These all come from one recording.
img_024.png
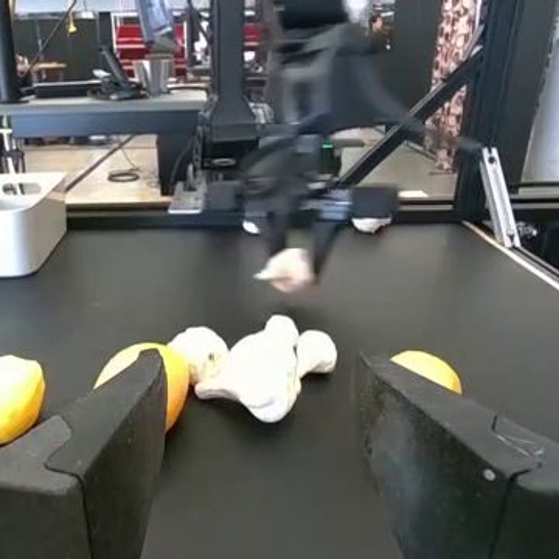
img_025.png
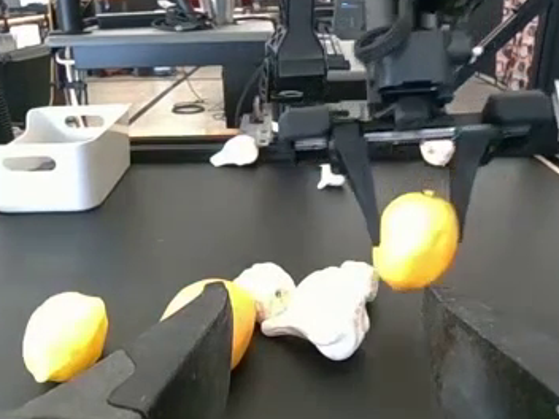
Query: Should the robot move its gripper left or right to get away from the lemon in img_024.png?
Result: right
